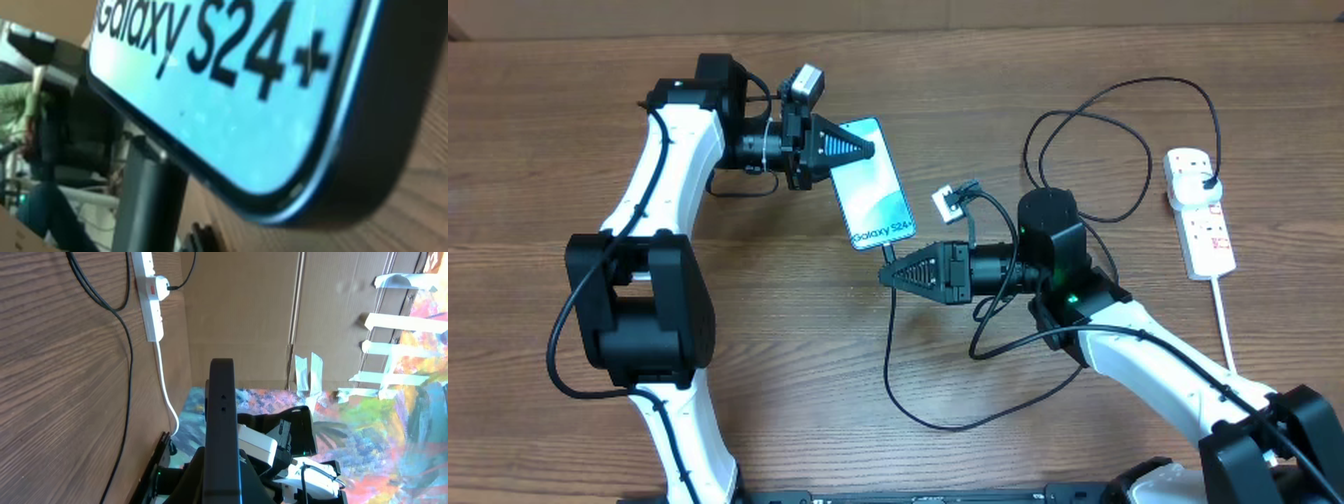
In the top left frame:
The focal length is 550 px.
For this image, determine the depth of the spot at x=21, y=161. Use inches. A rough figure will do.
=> The depth is 109 in.
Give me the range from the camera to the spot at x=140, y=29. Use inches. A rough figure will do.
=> That's 3 in.
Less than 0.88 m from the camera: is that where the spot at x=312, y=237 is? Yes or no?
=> Yes.
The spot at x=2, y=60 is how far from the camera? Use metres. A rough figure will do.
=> Estimated at 3.28 m.
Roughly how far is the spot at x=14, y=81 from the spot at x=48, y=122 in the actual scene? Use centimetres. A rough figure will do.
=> Best guess: 34 cm.
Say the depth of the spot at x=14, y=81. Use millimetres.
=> 3333 mm from the camera.
